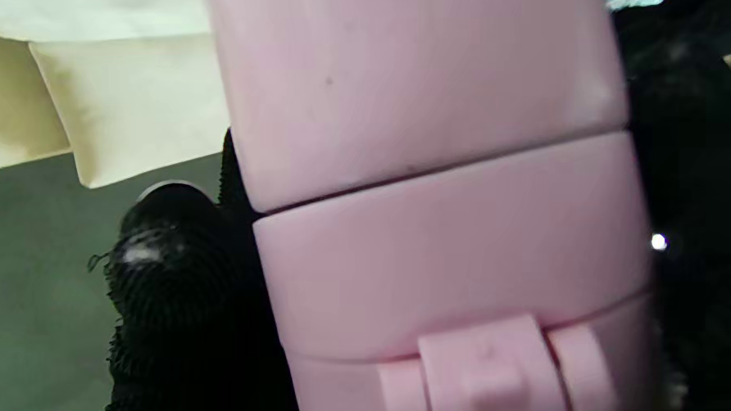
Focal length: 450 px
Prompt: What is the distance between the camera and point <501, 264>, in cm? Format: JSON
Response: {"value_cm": 6.2}

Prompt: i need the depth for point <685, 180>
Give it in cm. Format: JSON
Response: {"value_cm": 6.6}

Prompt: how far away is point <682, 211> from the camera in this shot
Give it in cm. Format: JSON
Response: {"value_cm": 6.5}

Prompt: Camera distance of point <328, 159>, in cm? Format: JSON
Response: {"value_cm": 6.6}

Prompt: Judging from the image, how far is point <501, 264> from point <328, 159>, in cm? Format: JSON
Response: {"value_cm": 2.9}

